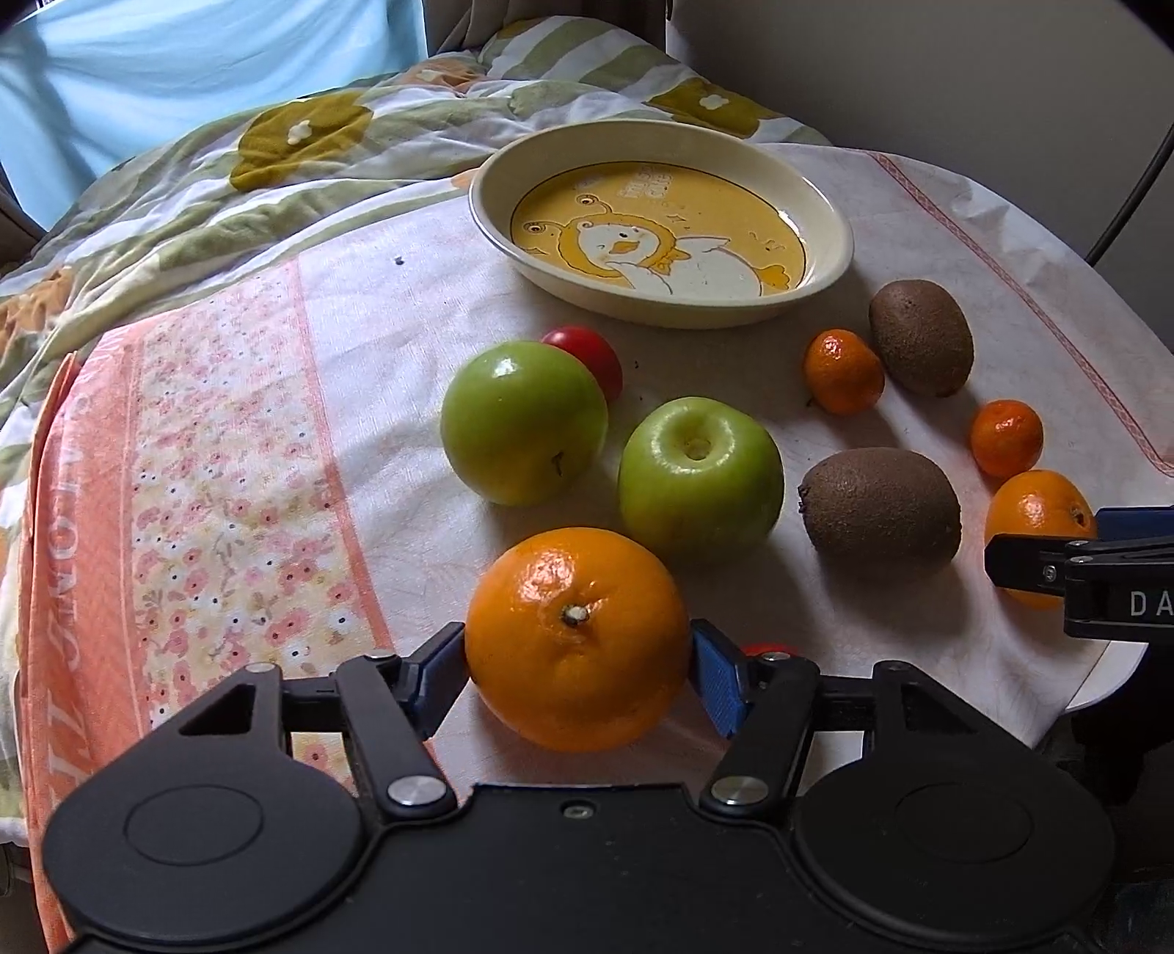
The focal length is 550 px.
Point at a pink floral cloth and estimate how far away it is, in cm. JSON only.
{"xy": [221, 439], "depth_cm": 21.1}
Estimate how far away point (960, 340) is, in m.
0.201
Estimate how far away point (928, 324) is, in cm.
20.4
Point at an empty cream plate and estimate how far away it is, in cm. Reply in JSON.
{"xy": [821, 198], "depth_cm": 25.7}
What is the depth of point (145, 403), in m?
0.224
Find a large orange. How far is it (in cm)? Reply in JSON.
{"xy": [577, 636], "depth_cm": 12.8}
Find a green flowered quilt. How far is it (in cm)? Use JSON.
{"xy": [256, 169], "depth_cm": 64.7}
